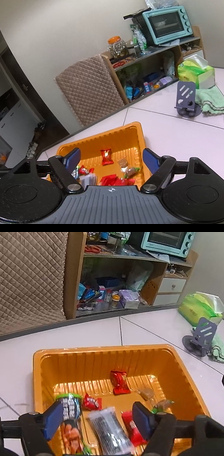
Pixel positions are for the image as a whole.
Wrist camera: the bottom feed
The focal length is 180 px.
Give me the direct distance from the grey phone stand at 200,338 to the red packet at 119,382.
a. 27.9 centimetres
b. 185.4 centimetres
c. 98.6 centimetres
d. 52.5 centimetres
a

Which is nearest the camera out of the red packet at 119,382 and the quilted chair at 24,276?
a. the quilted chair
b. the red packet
b

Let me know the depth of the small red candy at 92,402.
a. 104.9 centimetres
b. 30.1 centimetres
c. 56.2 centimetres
b

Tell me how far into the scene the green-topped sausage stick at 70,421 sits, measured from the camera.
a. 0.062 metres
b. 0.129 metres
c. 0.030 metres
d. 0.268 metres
d

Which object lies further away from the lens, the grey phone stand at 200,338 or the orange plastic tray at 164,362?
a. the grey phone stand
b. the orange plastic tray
a

